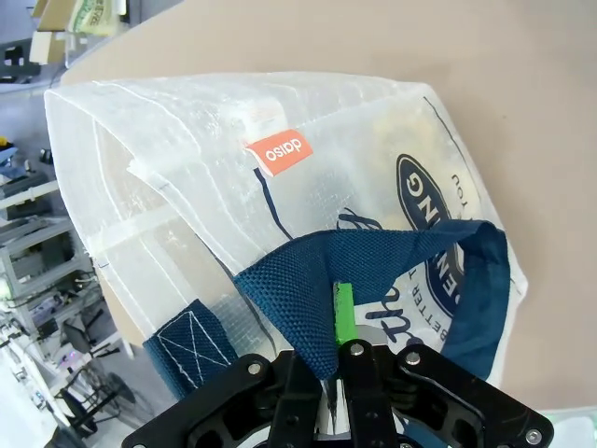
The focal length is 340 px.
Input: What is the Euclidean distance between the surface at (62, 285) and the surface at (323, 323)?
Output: 2.295 meters
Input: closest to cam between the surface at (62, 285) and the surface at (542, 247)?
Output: The surface at (542, 247)
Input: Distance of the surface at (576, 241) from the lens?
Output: 0.288 meters
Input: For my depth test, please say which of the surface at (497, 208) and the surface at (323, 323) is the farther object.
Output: The surface at (497, 208)
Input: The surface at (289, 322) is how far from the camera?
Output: 0.103 meters
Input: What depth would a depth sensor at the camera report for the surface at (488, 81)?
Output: 0.281 meters
